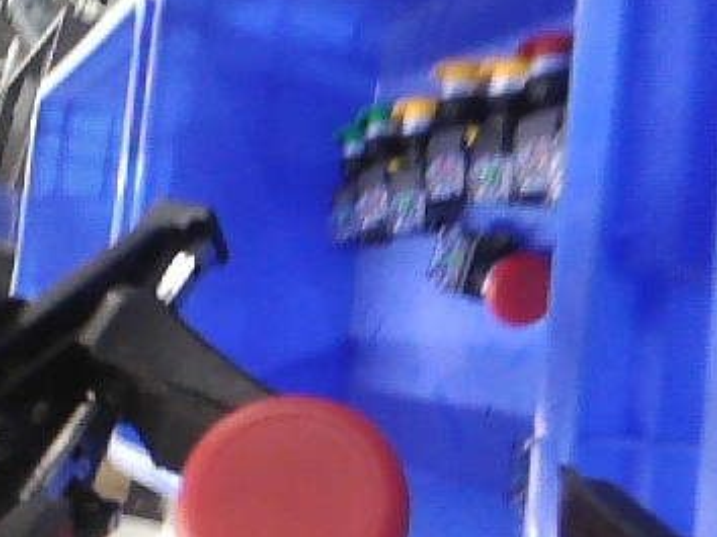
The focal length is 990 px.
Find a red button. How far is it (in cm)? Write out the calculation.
Location: (292, 505)
Endpoints: (177, 513), (406, 513)
Size in the image = 406 - 177 = 229 px
Physical size ≈ 3.7 cm
Distance = focal length * physical size / size in the image = 990 * 3.7 / 229 = 16.0 cm
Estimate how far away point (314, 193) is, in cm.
67.4
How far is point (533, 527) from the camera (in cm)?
24.2
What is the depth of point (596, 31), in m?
0.247
